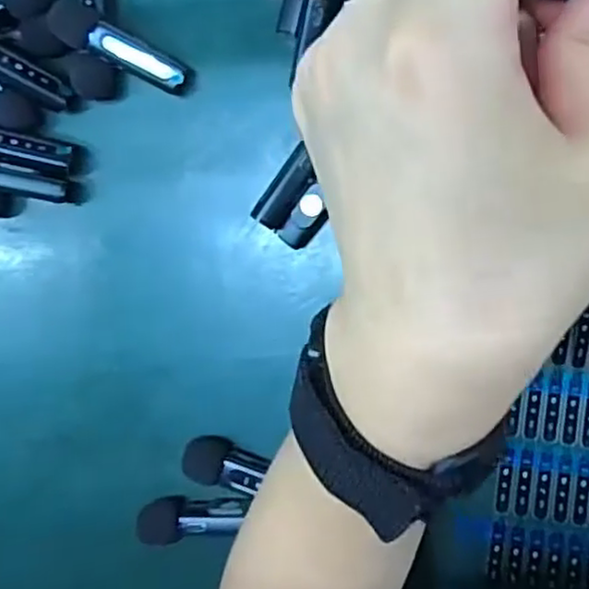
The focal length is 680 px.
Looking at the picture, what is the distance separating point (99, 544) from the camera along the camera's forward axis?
0.359 m

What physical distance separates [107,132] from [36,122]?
0.111 ft

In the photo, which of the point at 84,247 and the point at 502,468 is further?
the point at 84,247

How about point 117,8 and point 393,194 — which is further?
point 117,8

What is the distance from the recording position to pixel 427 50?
106mm

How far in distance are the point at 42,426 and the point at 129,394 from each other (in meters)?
0.049

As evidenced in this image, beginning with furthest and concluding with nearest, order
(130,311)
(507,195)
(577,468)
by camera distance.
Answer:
1. (130,311)
2. (577,468)
3. (507,195)

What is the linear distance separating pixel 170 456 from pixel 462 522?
14.6 centimetres

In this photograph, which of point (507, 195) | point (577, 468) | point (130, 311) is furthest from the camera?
point (130, 311)

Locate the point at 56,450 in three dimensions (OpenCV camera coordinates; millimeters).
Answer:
(-118, 77, 366)

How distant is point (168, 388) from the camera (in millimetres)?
355

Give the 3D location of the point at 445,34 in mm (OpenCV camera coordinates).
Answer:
(25, -43, 105)

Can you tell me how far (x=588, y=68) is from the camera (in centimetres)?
12.2

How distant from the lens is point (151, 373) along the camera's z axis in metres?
0.357

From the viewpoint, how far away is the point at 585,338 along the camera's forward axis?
0.996ft

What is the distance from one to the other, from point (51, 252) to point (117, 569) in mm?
160

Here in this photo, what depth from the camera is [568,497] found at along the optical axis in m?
0.314

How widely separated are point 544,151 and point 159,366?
0.277m

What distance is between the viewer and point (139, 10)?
1.084 feet

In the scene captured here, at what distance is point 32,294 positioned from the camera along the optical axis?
361 mm

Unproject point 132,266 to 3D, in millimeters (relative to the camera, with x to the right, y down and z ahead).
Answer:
(-81, -16, 354)

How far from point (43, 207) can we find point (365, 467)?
0.257 meters
